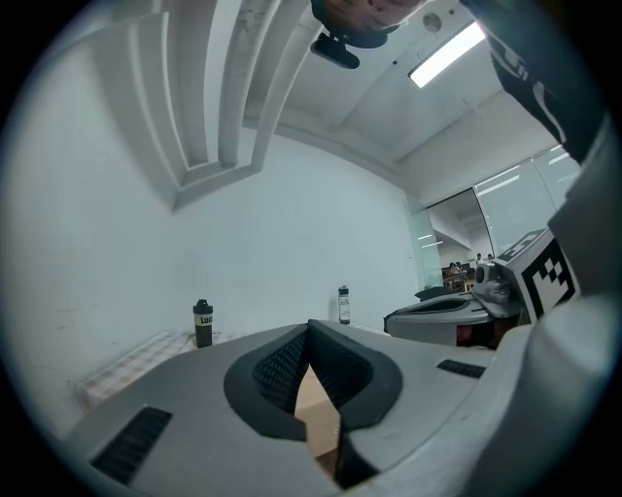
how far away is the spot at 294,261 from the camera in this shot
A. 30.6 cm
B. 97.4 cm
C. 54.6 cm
B.
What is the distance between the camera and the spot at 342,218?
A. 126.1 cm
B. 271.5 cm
A.
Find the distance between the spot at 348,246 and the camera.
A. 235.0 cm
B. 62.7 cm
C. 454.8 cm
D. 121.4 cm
D.
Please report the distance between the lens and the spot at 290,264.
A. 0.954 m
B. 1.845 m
A.
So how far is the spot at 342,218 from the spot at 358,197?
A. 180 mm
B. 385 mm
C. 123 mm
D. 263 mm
B.
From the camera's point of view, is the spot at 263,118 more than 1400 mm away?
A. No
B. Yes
A.
